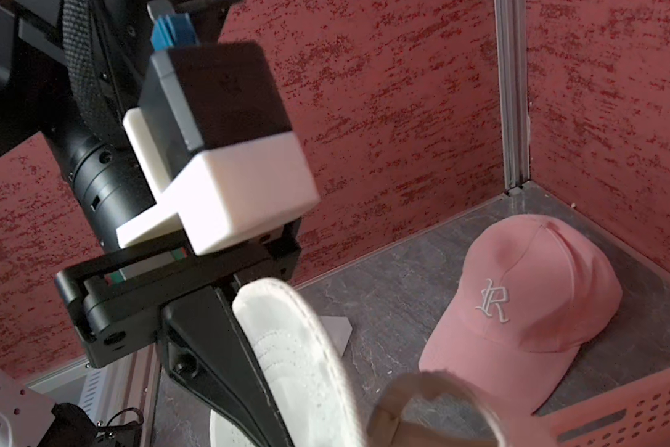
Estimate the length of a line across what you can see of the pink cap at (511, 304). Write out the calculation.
Actual size ≈ 16.1 cm
Edges: (460, 281), (589, 339)
Size in pixels = √((589 - 460)² + (339 - 281)²) = 141 px
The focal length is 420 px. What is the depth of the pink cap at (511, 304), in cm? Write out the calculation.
Depth = focal length × actual size / size in pixels = 420 × 16.1 / 141 = 48.0 cm
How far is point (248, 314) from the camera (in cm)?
16.0
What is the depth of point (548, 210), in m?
0.686
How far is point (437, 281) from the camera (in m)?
0.646
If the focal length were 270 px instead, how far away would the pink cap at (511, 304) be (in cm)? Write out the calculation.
Depth = focal length × actual size / size in pixels = 270 × 16.1 / 141 = 30.8 cm
